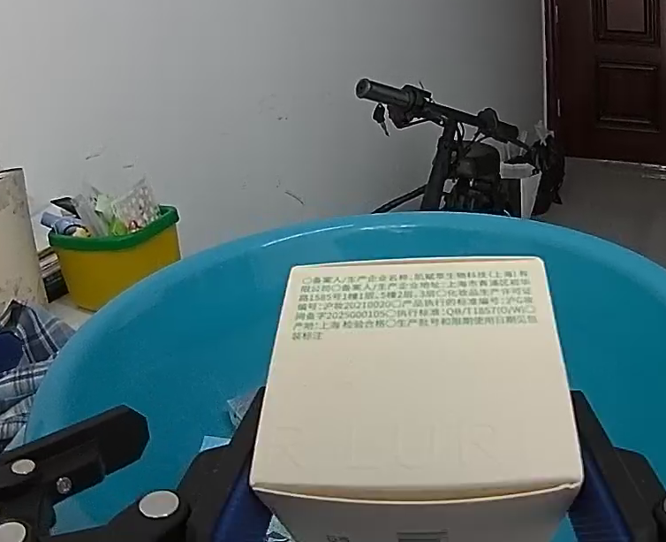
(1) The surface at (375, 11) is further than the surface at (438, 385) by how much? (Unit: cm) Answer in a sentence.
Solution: It's 143.4 cm farther away.
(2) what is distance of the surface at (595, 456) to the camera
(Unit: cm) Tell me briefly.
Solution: Roughly 8.4 cm from the viewpoint.
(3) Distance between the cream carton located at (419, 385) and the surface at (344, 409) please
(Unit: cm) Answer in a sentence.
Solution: I get 1.4 cm.
